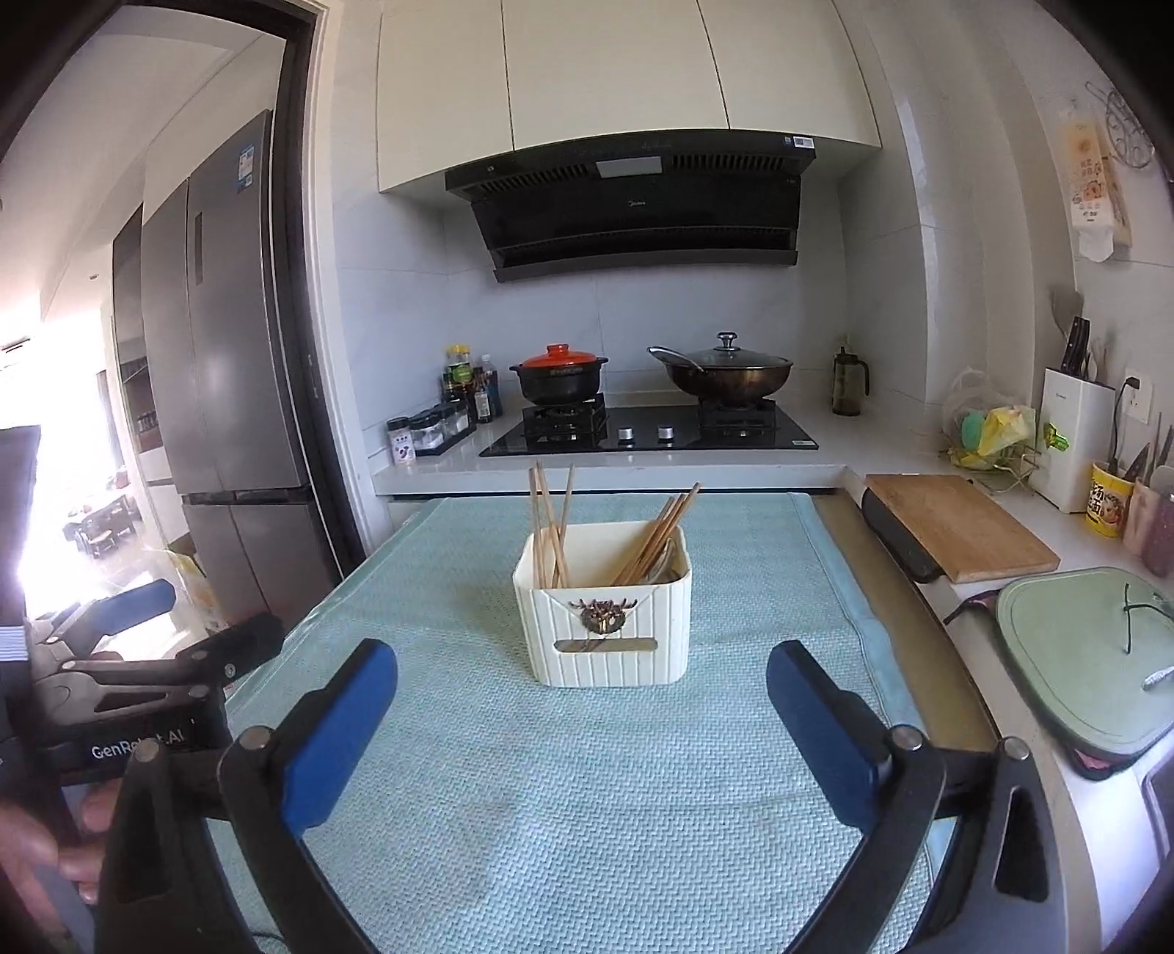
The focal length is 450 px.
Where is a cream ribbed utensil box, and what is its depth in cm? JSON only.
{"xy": [593, 630], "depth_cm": 40.0}
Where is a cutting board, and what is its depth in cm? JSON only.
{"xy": [952, 534], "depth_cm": 44.5}
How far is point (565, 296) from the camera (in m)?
1.283
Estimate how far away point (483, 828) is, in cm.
28.7
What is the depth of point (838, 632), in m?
0.444
